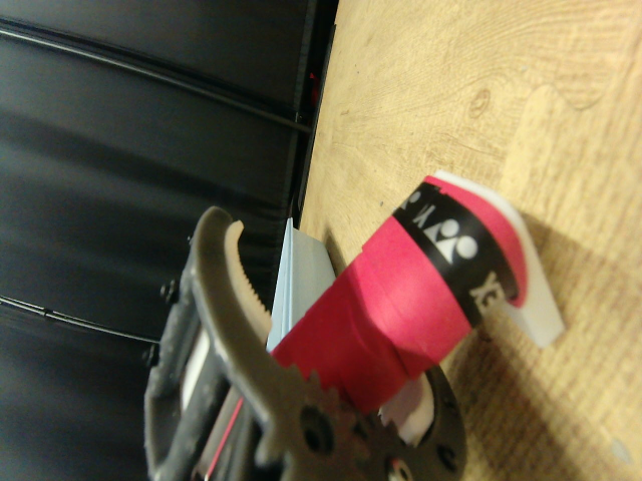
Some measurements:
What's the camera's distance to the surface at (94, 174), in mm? 543 mm.
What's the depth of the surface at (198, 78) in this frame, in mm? Looks like 506 mm.
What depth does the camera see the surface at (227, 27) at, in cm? Its depth is about 49 cm.
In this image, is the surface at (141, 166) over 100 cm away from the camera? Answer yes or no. no
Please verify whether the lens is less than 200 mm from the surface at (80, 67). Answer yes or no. no
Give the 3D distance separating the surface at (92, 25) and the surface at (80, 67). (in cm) Close to 7 cm.
